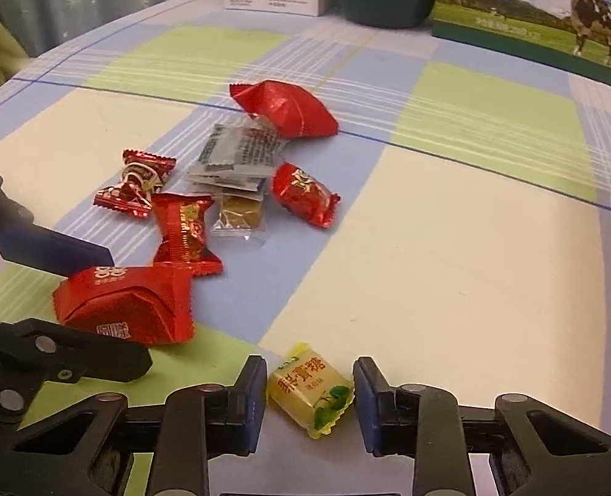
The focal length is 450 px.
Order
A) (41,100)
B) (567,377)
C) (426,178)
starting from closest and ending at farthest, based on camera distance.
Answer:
(567,377), (426,178), (41,100)

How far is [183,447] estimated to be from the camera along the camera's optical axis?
7.0 centimetres

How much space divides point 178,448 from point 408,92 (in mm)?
347

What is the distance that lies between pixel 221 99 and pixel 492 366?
0.279 meters

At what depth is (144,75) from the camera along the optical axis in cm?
39.2

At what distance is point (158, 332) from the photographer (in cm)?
17.3

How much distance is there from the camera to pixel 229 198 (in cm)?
23.1

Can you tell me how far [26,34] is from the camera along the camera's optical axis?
1.046 metres

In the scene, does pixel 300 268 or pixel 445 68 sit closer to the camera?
pixel 300 268

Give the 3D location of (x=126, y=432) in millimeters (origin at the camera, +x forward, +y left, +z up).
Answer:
(83, 36, -37)

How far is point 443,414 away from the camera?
0.272 ft

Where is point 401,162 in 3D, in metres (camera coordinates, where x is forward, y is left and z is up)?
(0.283, -0.060, 0.053)

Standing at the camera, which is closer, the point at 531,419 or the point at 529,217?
the point at 531,419

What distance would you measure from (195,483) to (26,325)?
9.3cm

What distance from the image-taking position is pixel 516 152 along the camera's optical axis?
0.296m

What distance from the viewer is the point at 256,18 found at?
517 millimetres

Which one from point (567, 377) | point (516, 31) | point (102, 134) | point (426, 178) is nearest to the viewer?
point (567, 377)

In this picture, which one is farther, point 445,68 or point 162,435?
point 445,68

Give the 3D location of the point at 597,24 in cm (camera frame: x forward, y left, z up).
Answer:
(38.5, -31.4, 24.4)

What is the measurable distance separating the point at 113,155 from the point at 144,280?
0.524 ft

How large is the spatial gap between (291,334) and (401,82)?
0.268 meters

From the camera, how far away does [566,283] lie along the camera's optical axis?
0.210 metres

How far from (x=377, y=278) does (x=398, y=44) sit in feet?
1.099
